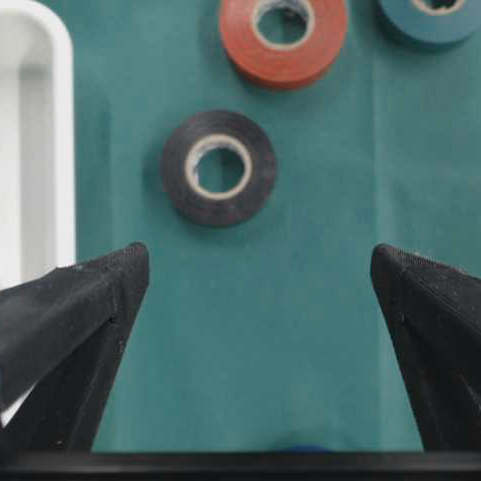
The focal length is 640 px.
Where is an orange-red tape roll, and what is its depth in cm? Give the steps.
Position in the image: (283, 67)
Edge pixels: (223, 44), (342, 44)
Size in the image = 342 − 223 = 119 px
Physical size ≈ 6.9 cm
Distance from the camera = focal length × physical size ÷ size in the image = 640 × 6.9 ÷ 119 = 37.1 cm
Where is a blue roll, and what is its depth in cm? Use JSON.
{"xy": [432, 24], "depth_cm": 37.7}
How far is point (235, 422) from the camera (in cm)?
37.1
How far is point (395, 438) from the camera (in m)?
0.372
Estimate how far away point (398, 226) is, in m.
0.383
